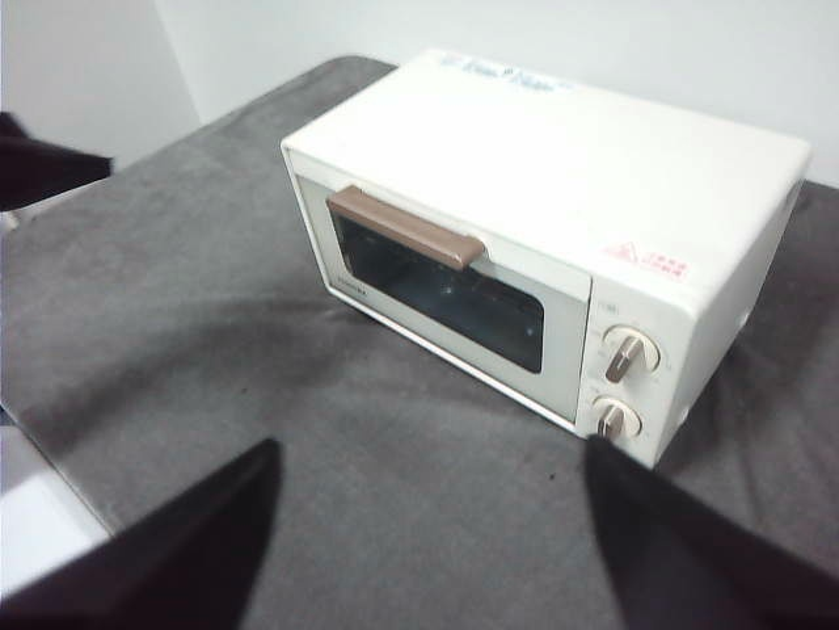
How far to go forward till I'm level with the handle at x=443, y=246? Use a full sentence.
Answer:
In the pointing direction, the distance still to close between the jaws and the handle at x=443, y=246 is 0.30 m.
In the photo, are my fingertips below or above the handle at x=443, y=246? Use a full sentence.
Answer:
The fingertips appear below the handle at x=443, y=246 in the photo.
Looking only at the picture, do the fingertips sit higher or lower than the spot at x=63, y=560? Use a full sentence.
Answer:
The fingertips are higher in the picture.
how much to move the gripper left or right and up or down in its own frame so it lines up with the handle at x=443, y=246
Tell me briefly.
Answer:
Move 0.01 m to the right and 0.03 m down.
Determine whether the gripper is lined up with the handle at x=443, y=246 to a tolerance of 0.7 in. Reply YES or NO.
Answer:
NO
